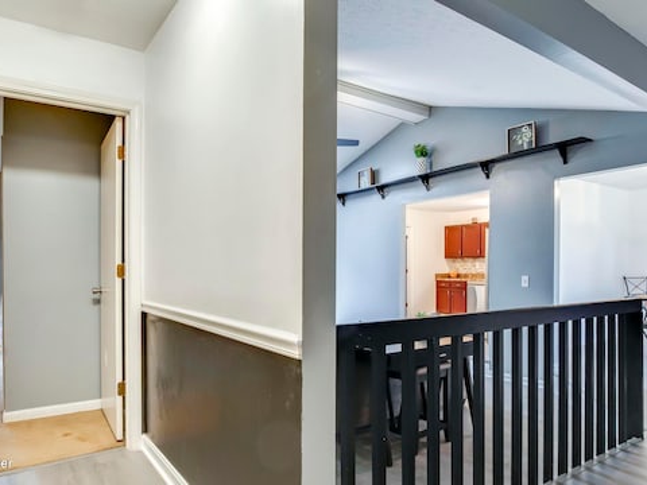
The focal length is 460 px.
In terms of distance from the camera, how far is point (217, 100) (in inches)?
74.8

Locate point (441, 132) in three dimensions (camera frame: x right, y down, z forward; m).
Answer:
(1.44, -1.34, 5.59)

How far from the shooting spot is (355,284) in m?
7.39

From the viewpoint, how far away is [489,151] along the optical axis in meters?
5.04

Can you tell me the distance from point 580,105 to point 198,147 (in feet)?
12.0

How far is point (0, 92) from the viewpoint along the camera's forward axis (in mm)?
2475

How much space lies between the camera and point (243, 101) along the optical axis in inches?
66.5

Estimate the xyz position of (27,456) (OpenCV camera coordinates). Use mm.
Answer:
(-1774, 1280, 2694)

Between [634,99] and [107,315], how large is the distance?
380cm

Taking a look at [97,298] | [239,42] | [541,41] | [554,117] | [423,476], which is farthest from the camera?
[554,117]

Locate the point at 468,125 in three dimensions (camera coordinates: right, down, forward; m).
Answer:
(1.66, -1.34, 5.26)

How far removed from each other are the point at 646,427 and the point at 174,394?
3211 mm

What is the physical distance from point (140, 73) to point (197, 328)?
5.86 ft

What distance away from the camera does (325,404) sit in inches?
55.1

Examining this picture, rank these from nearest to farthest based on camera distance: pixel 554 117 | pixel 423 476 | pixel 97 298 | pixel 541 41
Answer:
1. pixel 541 41
2. pixel 423 476
3. pixel 97 298
4. pixel 554 117

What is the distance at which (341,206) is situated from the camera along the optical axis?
7.59 metres

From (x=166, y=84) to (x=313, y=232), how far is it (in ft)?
5.49

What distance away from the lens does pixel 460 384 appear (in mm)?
1924

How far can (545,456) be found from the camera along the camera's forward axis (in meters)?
2.40

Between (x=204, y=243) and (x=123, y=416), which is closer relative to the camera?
(x=204, y=243)

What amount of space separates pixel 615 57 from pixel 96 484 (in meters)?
3.59

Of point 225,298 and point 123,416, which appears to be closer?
point 225,298
